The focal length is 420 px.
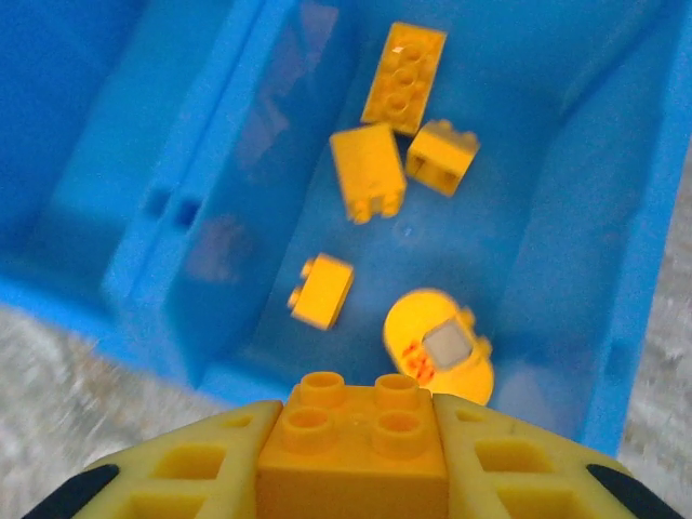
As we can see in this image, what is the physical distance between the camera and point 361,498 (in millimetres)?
67

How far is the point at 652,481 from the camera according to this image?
21.7 centimetres

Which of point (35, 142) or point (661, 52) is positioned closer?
point (661, 52)

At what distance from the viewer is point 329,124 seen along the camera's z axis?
24.7cm

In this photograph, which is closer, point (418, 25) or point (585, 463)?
point (585, 463)

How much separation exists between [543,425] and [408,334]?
0.241 feet

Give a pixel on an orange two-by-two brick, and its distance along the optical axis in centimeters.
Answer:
(366, 441), 7.3 centimeters

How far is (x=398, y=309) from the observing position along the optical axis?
0.675 ft

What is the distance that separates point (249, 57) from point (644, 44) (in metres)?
0.156

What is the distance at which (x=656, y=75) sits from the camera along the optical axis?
0.489 feet

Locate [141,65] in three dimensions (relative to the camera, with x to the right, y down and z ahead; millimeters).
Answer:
(-134, -127, 273)

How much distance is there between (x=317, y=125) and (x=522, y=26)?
0.118 metres

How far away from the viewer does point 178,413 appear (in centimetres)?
23.6

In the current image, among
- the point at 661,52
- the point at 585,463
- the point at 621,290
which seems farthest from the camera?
the point at 661,52

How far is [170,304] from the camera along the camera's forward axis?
13.8 centimetres

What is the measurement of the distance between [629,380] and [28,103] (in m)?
0.302

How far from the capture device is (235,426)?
0.255 ft

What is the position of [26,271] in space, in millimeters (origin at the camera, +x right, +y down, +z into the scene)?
(-180, 7, 234)
